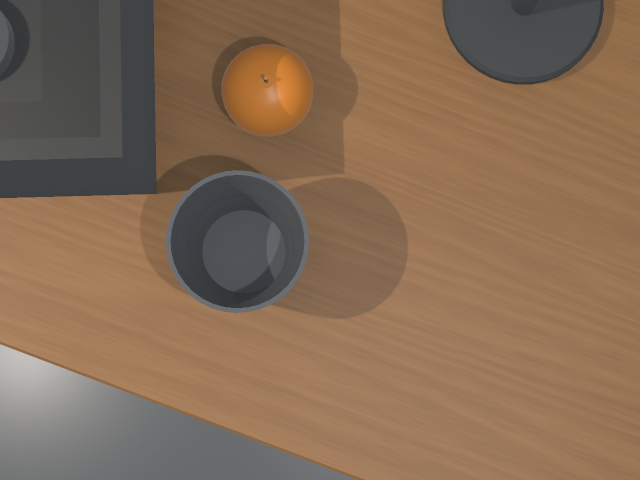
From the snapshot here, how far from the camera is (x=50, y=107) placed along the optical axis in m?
0.940

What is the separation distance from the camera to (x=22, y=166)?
0.793m

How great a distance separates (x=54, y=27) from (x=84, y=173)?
0.542ft

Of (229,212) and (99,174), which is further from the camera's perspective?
(229,212)

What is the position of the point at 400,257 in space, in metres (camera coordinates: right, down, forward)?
(0.057, 0.012, 0.935)

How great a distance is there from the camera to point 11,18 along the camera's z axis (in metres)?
0.946

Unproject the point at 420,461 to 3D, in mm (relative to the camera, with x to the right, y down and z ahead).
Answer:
(70, 153, 922)

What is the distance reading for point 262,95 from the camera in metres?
0.887

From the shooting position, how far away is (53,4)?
947 millimetres

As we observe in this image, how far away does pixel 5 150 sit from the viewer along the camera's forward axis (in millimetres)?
769

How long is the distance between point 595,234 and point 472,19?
0.174 metres

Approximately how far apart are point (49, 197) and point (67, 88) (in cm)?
7.8

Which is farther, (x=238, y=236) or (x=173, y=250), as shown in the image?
(x=238, y=236)

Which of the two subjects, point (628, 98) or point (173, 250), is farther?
point (628, 98)

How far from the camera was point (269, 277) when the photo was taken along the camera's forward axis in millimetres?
929

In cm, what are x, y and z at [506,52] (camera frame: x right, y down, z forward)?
(13.1, -13.2, 93.5)

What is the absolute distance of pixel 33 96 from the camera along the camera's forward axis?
3.087 ft

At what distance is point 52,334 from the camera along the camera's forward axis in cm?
92.9

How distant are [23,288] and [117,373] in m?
0.089

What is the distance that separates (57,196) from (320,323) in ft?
0.674

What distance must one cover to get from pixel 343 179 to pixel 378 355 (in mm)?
126
